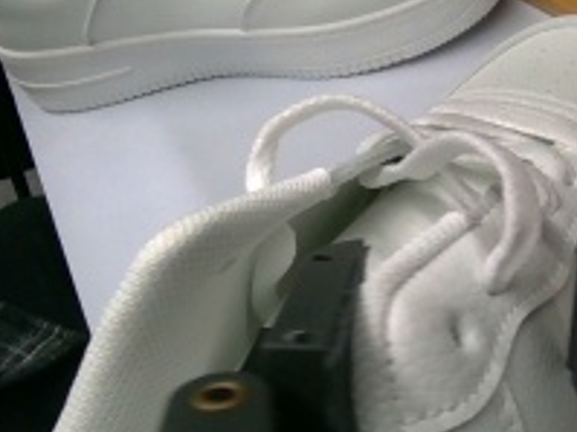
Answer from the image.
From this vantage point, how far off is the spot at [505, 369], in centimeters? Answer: 8.5 cm.
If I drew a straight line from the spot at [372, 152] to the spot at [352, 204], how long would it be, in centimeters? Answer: 1.3 cm.
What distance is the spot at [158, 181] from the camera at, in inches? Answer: 12.3 in.
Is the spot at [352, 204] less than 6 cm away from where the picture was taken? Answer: Nope.
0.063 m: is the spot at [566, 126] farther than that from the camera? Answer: Yep.
